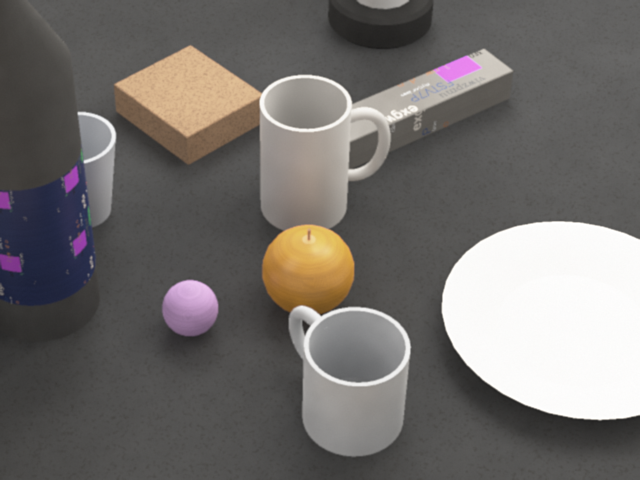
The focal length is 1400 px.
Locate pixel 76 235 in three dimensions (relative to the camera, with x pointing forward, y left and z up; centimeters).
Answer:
(102.8, 17.9, 0.3)

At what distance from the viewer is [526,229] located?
45.32 inches

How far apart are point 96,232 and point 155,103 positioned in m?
0.144

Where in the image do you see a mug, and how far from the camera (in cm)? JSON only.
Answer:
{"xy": [354, 359], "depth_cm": 103.8}

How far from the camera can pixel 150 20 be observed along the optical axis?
4.571 ft

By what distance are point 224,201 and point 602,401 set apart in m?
0.369

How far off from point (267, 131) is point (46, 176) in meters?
0.212

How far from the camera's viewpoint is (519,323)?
1.096 metres

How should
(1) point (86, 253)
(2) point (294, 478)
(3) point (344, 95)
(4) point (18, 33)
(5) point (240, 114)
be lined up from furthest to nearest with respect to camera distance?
(5) point (240, 114)
(3) point (344, 95)
(1) point (86, 253)
(2) point (294, 478)
(4) point (18, 33)

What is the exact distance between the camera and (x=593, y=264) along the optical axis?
44.88 inches

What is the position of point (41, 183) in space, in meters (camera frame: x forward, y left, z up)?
(0.972, 0.194, 0.039)

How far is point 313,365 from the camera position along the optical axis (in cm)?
96.2

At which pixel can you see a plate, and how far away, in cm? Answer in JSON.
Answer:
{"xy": [552, 317], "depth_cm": 110.2}

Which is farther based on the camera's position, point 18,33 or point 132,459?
point 132,459

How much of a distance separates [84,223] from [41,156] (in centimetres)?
9.0

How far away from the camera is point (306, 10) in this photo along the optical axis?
1.412 meters

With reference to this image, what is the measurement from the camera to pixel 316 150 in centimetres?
111.0

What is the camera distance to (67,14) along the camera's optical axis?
1398mm

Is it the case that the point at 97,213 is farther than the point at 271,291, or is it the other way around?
the point at 97,213
